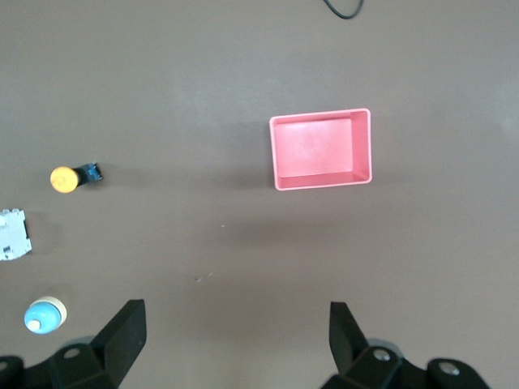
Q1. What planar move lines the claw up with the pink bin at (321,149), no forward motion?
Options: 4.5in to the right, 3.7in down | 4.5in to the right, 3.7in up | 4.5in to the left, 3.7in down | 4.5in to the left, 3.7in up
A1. 4.5in to the right, 3.7in up

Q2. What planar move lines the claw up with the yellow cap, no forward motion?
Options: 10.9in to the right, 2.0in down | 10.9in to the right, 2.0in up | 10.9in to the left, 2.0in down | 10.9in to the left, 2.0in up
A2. 10.9in to the left, 2.0in up

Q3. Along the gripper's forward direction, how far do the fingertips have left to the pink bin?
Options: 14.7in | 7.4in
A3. 14.7in

